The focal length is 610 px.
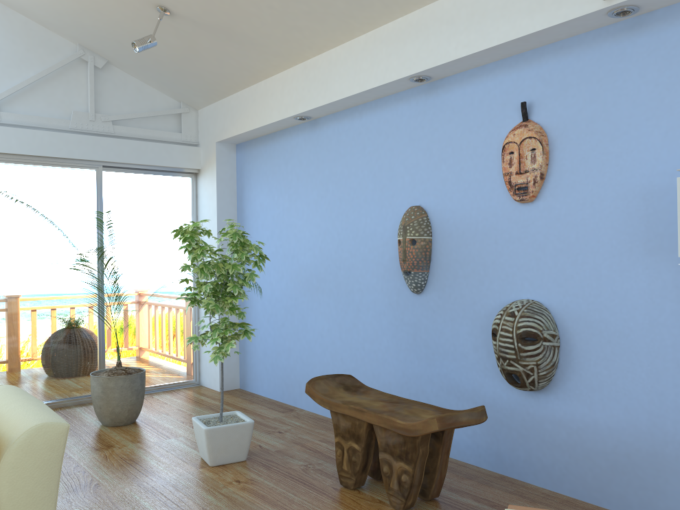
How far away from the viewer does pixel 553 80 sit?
2.98 metres

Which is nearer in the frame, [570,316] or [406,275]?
[570,316]

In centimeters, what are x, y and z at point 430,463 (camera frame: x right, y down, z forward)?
(42, 98, 286)

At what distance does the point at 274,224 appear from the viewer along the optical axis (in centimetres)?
500

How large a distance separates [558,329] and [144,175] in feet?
12.7

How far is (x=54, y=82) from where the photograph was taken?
493 cm

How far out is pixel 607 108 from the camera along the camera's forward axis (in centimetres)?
276

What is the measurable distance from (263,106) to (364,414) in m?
2.72

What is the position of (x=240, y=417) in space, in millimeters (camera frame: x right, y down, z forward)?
(-599, 976, 3653)

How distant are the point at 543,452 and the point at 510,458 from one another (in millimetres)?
213

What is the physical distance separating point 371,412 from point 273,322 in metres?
2.25

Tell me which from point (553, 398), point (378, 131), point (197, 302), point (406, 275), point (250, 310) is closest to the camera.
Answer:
point (553, 398)

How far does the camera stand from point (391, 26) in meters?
3.59

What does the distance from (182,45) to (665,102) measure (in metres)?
3.36

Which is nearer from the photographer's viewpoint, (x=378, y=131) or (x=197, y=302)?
(x=197, y=302)

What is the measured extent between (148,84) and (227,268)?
273 centimetres

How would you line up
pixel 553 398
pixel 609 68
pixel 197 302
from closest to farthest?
pixel 609 68
pixel 553 398
pixel 197 302

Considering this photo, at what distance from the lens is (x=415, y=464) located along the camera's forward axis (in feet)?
8.92

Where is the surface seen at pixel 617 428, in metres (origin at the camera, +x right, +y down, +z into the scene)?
(1.25, 0.78, 2.74)

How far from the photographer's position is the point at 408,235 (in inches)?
143

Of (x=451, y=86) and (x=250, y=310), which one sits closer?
(x=451, y=86)

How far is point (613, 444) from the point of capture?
2757mm

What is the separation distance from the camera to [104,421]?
4.27 meters
